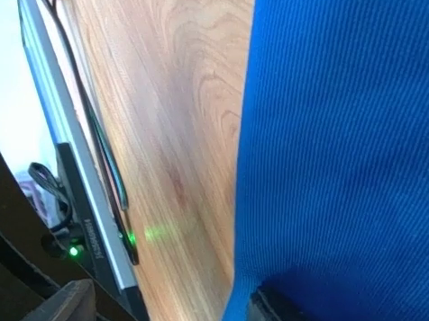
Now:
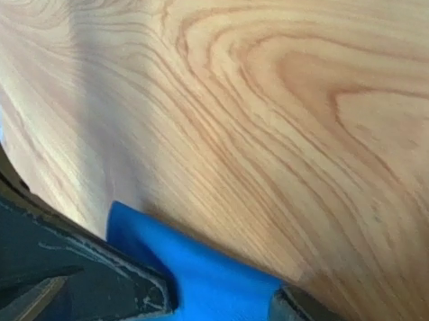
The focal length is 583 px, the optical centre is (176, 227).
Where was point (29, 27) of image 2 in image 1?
out of view
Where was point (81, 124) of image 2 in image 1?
out of view
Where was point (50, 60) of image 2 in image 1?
out of view
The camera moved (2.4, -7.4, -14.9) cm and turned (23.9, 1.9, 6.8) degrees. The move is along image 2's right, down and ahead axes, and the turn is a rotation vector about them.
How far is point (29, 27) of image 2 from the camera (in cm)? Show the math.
In image 1: out of view, so can't triangulate
Depth ≈ 37.5 cm
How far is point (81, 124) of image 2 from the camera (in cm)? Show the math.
In image 1: out of view, so can't triangulate
Depth ≈ 30.6 cm
